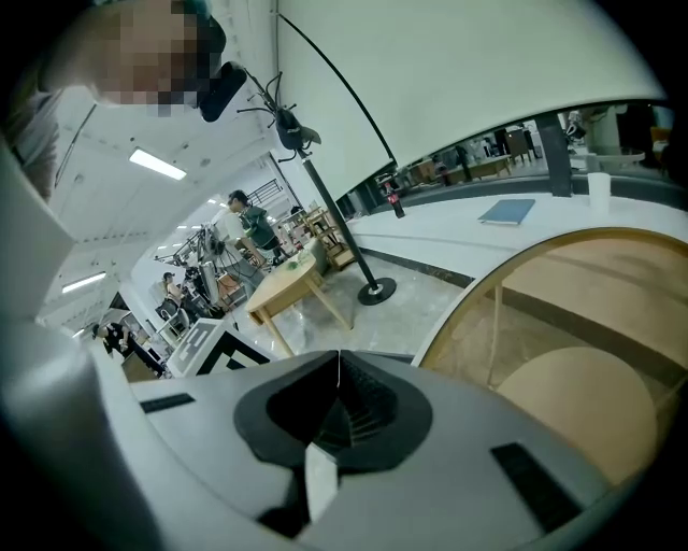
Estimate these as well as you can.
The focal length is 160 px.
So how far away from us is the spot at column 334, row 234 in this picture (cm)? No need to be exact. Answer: 260 centimeters
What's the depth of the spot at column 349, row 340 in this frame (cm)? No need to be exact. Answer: 89 centimeters
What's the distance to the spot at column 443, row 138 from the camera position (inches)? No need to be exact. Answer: 21 inches
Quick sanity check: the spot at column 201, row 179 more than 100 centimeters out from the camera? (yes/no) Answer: yes
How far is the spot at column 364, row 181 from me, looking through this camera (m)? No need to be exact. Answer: 1.37 meters
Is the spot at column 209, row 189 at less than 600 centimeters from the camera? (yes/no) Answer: yes
